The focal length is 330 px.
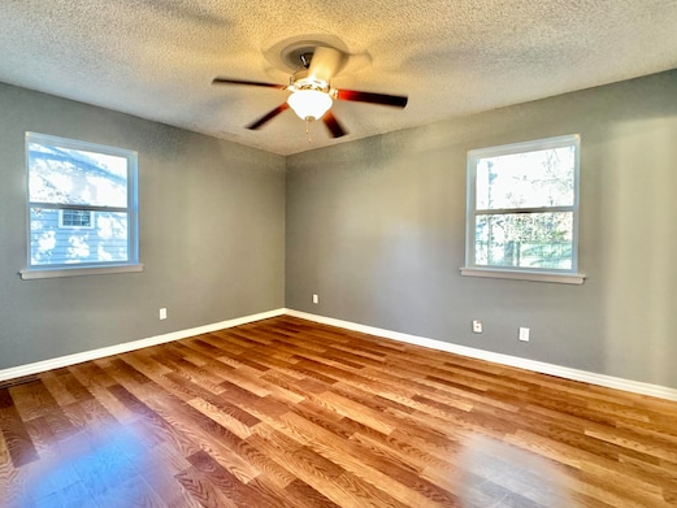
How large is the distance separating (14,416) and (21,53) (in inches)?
97.9

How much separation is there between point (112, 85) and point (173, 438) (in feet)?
9.09

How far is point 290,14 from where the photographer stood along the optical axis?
5.94 ft

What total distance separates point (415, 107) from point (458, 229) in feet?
4.28

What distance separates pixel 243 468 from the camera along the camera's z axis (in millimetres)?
1739

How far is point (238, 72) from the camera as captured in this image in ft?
8.02

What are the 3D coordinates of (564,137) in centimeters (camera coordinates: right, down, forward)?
(194, -102, 299)

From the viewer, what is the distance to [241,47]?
6.95 feet

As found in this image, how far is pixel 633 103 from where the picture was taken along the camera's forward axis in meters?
2.73

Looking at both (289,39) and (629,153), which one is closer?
(289,39)

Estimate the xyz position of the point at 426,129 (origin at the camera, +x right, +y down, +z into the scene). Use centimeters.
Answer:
(95, -138, 371)

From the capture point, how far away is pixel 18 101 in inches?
103

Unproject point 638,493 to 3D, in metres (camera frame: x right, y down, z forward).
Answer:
(1.41, 1.13, 1.70)

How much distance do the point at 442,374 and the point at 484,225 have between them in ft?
5.00

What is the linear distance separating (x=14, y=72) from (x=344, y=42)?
2.57m

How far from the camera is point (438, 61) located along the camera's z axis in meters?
2.40

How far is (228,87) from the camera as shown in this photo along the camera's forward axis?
2.71 m

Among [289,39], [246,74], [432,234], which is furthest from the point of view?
[432,234]

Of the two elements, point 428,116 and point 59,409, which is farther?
point 428,116

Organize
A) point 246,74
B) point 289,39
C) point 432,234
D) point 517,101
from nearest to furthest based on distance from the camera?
point 289,39 < point 246,74 < point 517,101 < point 432,234

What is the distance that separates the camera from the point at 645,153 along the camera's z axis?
2.71 meters

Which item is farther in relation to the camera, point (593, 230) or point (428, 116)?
point (428, 116)

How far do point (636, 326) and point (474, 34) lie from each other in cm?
254
